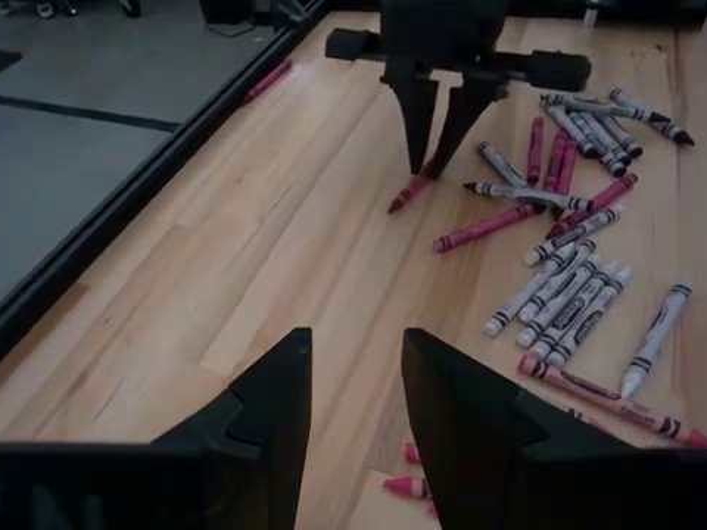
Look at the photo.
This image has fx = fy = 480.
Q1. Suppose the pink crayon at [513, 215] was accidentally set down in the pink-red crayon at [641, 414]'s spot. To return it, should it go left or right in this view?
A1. left

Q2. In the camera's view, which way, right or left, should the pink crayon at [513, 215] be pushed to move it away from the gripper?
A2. right

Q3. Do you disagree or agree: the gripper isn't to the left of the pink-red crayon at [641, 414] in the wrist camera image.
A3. disagree

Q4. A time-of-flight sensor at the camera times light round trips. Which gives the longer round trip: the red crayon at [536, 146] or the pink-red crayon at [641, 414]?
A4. the red crayon

